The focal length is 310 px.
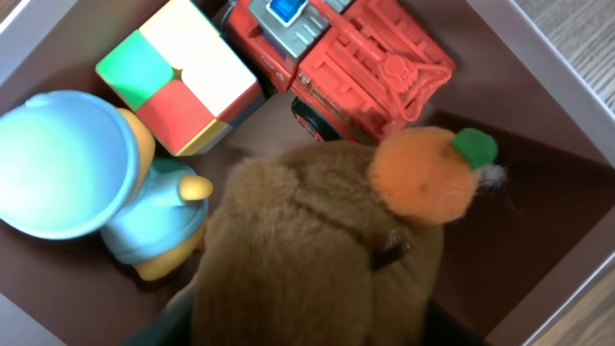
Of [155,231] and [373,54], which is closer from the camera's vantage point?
[373,54]

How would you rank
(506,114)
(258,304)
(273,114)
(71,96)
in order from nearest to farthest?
(258,304), (71,96), (506,114), (273,114)

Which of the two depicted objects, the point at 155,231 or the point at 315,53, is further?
the point at 155,231

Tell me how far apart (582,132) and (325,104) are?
0.319ft

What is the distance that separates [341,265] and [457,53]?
10.6cm

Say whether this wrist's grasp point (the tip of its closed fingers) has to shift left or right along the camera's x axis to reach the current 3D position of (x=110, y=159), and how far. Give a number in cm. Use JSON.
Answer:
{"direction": "left", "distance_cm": 7.0}

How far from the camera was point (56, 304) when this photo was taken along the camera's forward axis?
123 millimetres

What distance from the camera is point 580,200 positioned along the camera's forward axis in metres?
0.12

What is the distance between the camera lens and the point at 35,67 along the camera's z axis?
106 mm

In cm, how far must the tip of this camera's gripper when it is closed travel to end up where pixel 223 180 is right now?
10.7

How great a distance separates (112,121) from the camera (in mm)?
114

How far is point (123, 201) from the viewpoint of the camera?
11.6 cm

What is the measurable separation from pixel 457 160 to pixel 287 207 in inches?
1.75

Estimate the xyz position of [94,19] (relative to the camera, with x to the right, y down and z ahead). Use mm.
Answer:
(-78, -56, 113)

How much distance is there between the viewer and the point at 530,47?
0.342ft

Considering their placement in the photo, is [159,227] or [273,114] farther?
[273,114]

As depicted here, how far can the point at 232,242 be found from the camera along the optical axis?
7.4 centimetres

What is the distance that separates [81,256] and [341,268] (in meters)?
0.14

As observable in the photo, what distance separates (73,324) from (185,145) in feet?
0.27

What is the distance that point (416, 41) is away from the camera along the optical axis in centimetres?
11.8

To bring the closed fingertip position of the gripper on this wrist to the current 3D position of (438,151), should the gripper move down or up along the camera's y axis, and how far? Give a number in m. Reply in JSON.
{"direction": "up", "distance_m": 0.039}

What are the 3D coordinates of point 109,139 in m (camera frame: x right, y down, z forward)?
(-0.072, -0.012, 0.111)

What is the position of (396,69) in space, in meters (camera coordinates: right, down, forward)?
(0.032, -0.038, 0.113)

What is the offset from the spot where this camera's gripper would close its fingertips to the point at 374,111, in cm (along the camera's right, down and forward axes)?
(2.6, -5.7, 2.3)

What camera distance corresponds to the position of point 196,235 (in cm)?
15.5

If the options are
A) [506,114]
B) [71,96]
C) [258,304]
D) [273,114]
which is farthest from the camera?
[273,114]

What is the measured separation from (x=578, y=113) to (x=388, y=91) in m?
0.07
